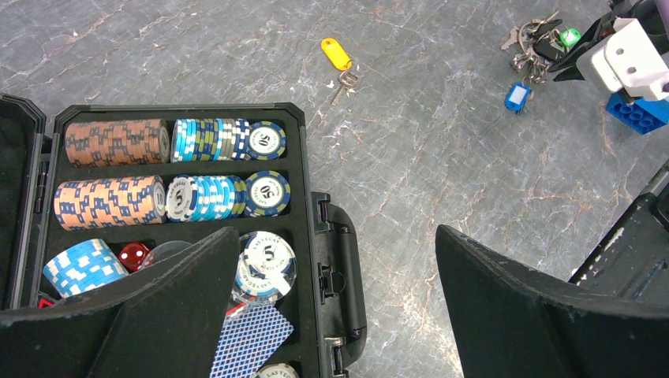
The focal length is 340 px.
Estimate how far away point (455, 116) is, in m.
0.42
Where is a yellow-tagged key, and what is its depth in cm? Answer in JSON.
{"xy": [333, 50], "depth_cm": 41.0}
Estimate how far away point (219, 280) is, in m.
0.12
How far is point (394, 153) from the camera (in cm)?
39.1
